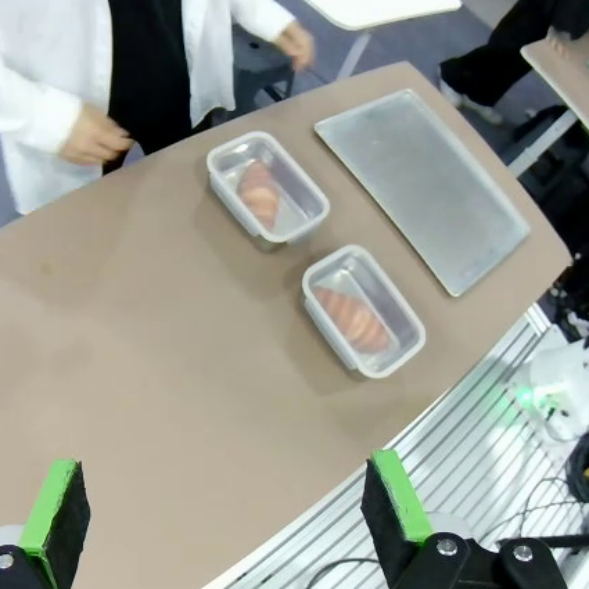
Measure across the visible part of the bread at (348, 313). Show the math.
True size ≈ 13.1 cm
Edges: (325, 287), (381, 350)
Size in the image = √((381 − 325)² + (350 − 287)²) = 84 px
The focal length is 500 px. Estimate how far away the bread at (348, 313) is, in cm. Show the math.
Distance from the camera = focal length × true size ÷ size in the image = 500 × 13.1 ÷ 84 = 78.0 cm
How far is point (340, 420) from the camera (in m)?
0.711
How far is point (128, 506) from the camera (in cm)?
62.2
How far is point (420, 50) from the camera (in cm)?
245.5
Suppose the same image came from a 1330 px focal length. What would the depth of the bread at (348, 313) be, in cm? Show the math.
Distance from the camera = focal length × true size ÷ size in the image = 1330 × 13.1 ÷ 84 = 207.4 cm
